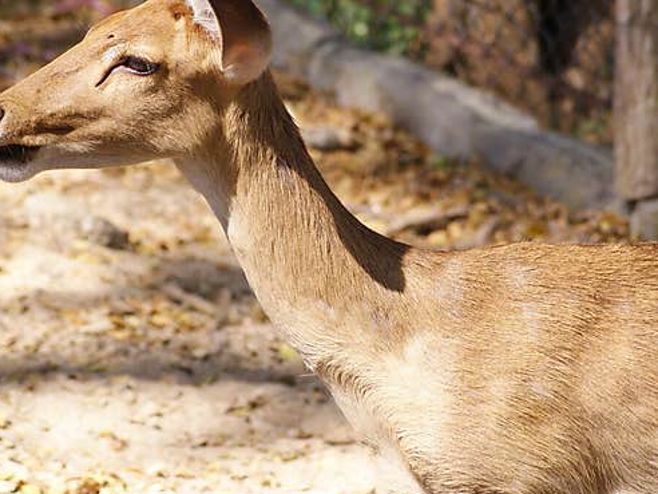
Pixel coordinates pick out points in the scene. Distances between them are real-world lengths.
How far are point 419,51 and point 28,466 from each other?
4014mm

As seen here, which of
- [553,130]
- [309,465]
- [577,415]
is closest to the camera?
[577,415]

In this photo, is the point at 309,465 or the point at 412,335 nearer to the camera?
the point at 412,335

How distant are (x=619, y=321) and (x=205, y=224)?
3.57m

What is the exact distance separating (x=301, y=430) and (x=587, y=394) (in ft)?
6.91

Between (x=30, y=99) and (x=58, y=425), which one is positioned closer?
(x=30, y=99)

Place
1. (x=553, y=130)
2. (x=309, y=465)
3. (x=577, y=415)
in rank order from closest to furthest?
1. (x=577, y=415)
2. (x=309, y=465)
3. (x=553, y=130)

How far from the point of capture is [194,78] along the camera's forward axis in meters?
3.55

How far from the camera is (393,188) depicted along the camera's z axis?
7203 millimetres

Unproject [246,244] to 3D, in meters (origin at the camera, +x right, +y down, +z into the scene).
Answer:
(-0.20, -0.01, 3.66)

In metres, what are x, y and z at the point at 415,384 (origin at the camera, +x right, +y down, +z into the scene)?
(0.20, 0.32, 3.50)

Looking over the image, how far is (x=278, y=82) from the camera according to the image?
8156 mm

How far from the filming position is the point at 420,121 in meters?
7.71

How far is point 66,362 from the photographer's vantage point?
5646mm

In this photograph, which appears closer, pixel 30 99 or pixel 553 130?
pixel 30 99

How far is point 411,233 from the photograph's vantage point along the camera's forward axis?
266 inches

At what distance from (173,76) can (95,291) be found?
8.89 feet

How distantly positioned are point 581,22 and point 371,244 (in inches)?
167

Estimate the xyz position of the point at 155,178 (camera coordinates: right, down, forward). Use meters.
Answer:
(-0.81, -0.32, 7.20)

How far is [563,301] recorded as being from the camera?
139 inches

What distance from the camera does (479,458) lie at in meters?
3.38

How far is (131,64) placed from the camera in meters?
3.54

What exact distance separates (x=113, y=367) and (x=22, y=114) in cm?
223
